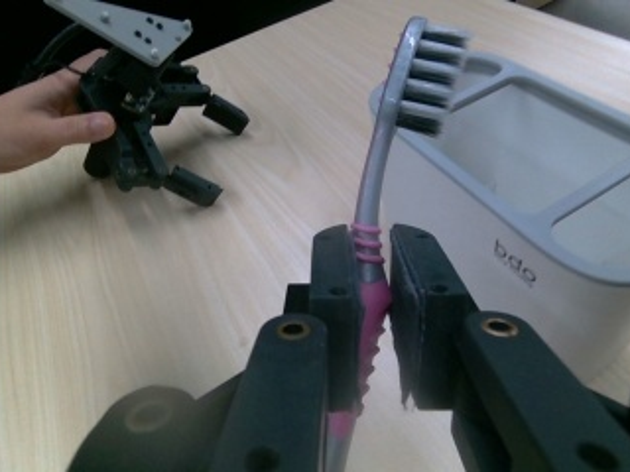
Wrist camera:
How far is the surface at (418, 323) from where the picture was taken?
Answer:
8 cm.
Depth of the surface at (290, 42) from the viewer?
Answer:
54 cm.
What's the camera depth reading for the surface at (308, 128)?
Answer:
41 cm.
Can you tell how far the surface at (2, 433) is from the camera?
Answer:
26 cm.
